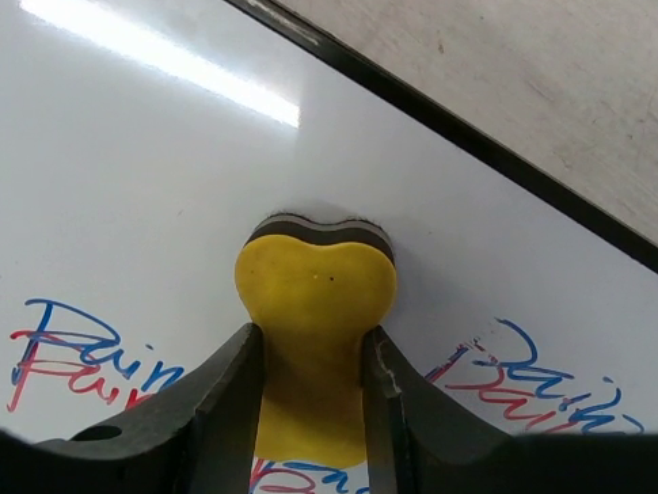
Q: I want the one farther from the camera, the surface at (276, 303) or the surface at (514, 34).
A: surface at (514, 34)
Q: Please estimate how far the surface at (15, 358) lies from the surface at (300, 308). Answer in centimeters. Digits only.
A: 11.8
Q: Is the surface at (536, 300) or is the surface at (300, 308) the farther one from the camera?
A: surface at (536, 300)
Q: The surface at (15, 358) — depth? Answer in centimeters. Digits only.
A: 18.5
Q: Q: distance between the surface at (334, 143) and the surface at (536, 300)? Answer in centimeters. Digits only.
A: 7.4
